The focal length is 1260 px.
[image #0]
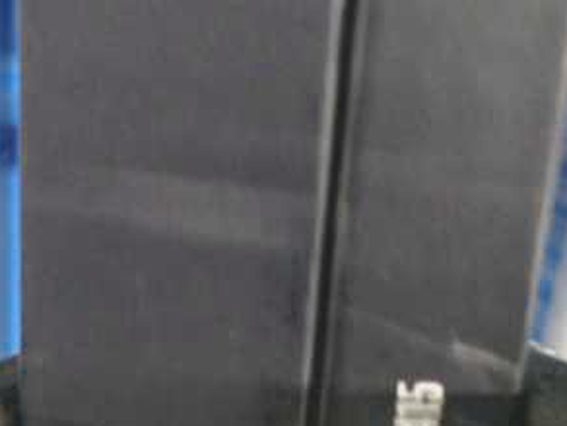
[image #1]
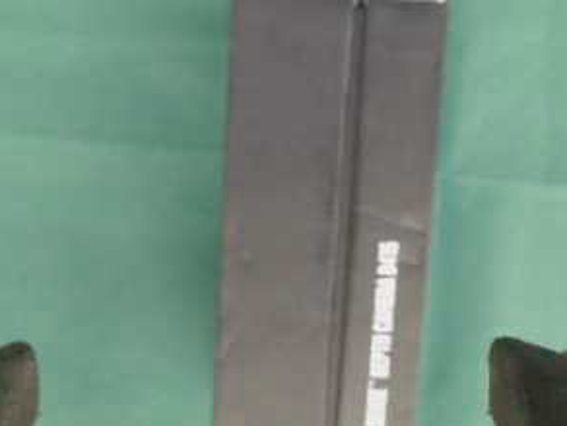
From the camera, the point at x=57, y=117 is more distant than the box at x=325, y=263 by 0.090m.
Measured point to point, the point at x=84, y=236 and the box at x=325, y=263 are 0.122m apart.
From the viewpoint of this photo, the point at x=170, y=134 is 0.413m away.
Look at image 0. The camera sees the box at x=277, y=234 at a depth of 0.121m.
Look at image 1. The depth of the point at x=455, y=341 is 0.415m.
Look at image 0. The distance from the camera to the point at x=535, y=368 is 0.137m.
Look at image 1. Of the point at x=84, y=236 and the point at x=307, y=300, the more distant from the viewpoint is the point at x=84, y=236.
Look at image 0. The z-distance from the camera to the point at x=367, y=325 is 0.124m.
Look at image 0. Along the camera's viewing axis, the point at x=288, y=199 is 0.120m out.
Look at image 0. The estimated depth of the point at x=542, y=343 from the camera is 0.229m.
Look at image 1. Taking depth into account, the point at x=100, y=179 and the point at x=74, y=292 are 0.039m apart.
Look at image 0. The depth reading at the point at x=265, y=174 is 0.119m.
